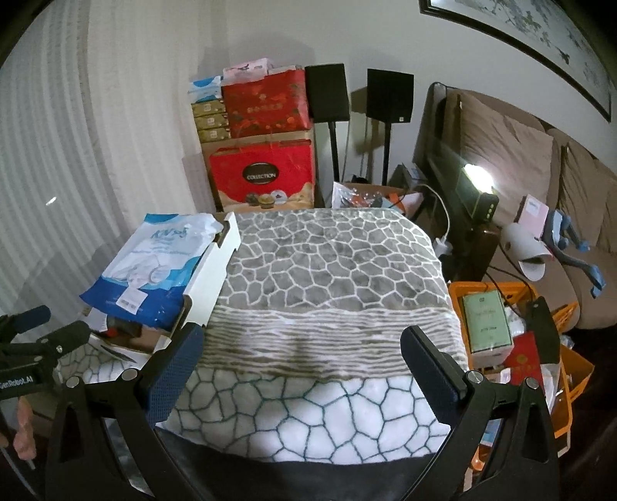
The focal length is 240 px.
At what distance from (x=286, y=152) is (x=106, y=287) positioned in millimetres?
598

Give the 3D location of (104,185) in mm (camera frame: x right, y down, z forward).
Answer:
(-477, -167, 402)

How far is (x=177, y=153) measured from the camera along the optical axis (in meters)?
0.566

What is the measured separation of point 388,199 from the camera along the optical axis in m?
0.786

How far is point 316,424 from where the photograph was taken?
17.6cm

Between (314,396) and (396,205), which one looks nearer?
(314,396)

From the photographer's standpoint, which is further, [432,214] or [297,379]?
[432,214]

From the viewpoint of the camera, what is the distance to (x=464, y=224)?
0.468 meters

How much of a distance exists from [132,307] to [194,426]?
5.64 inches

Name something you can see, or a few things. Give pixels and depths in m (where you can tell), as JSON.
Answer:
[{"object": "lit lamp", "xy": [478, 183], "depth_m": 0.432}, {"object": "sofa", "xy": [521, 162]}, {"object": "cloth", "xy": [328, 278], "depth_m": 0.326}, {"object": "box", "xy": [214, 270], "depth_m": 0.294}]

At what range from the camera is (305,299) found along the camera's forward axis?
30.0cm

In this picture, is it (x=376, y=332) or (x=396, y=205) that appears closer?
(x=376, y=332)

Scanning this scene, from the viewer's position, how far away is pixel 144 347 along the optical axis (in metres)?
0.233

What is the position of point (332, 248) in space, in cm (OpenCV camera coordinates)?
(4.7, -1.2, 37.4)

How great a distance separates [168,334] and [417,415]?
0.265 metres

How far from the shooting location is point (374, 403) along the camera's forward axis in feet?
0.613

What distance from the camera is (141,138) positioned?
0.450 meters

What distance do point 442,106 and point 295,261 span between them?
1.046m
